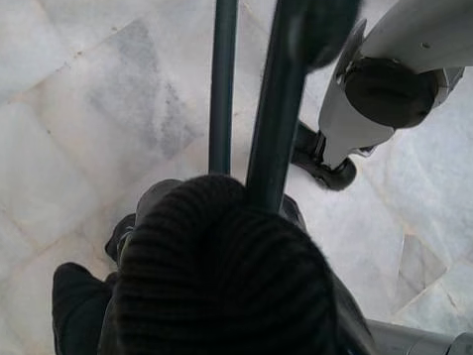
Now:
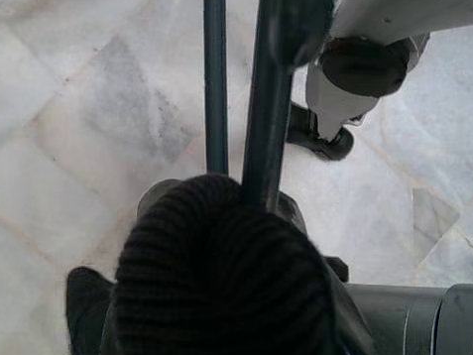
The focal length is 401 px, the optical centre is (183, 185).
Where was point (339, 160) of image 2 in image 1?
[338, 190]
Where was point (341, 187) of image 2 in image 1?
[334, 219]
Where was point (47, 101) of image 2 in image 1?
[54, 70]
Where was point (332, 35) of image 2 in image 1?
[363, 53]
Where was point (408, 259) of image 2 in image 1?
[386, 304]
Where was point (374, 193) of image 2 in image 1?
[366, 231]
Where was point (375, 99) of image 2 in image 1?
[392, 130]
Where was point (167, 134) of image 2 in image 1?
[169, 129]
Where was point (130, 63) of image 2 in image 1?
[147, 50]
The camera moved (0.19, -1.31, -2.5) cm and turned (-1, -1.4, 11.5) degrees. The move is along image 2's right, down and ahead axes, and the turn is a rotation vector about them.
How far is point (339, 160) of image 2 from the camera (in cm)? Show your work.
Match in image 1: (338, 190)
Lens distortion: small
With the camera's turn undone = (338, 190) rotated by (1, 1.4, -11.5) degrees = (347, 151)
Disparity in y = 151 − 160 = -9 px, too small to triangulate
Estimated depth ≈ 70.5 cm
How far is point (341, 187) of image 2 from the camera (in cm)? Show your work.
Match in image 1: (334, 219)
Lens distortion: small
With the camera's turn undone = (334, 219) rotated by (1, 1.4, -11.5) degrees = (348, 180)
Disparity in x = 348 − 341 = 7 px, too small to triangulate
Estimated depth ≈ 70.8 cm
